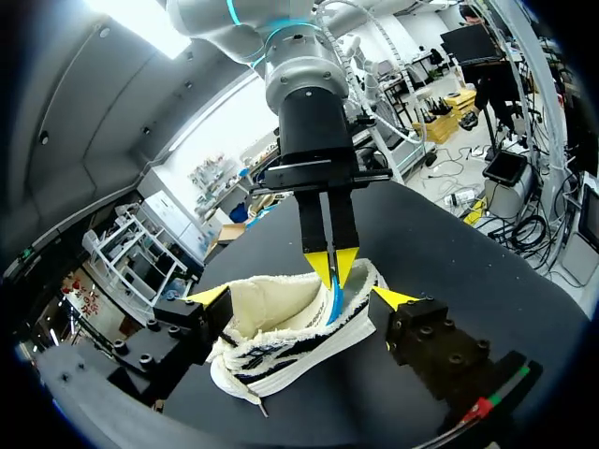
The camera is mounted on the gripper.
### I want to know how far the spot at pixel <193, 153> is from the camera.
421.1 cm.

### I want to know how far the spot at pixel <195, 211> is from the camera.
432.4 cm.

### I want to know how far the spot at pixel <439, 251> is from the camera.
18.7 cm.

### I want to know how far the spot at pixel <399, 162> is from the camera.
152.2 cm.

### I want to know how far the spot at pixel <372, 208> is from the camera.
33.6 cm.

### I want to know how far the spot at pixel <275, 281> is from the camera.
20.6 cm.

